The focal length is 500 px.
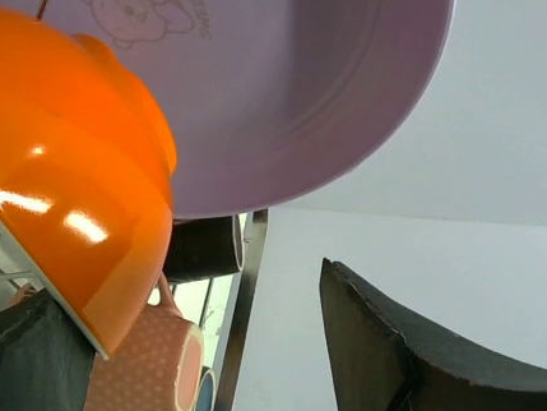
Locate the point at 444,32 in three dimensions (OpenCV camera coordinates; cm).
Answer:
(5.1, -5.1, 15.2)

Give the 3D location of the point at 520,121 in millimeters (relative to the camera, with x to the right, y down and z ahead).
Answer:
(333, -113, 696)

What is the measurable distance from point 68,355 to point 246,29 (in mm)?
123

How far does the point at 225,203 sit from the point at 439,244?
73.1 cm

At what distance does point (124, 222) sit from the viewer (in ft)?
0.393

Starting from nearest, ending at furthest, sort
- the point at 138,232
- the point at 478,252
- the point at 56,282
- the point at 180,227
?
1. the point at 56,282
2. the point at 138,232
3. the point at 180,227
4. the point at 478,252

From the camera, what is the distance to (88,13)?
0.163m

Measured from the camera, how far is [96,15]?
16.5 centimetres

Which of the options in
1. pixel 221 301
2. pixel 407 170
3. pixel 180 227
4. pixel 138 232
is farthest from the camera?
pixel 407 170

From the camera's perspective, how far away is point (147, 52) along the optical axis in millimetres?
180

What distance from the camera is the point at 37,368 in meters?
0.096

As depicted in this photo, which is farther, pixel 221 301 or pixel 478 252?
pixel 478 252

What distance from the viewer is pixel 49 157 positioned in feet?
0.344

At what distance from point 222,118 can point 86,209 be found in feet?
0.343

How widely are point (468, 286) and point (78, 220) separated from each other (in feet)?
2.716

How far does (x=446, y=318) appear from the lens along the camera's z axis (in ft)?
2.660

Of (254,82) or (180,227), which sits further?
(180,227)

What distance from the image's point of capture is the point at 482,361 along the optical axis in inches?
3.04

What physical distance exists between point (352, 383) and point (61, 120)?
9.0 cm

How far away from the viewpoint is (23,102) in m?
0.104

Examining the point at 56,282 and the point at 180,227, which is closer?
the point at 56,282

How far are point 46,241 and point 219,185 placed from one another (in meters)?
0.128

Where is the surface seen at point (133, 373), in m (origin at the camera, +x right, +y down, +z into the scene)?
(-0.062, 0.074, 0.212)
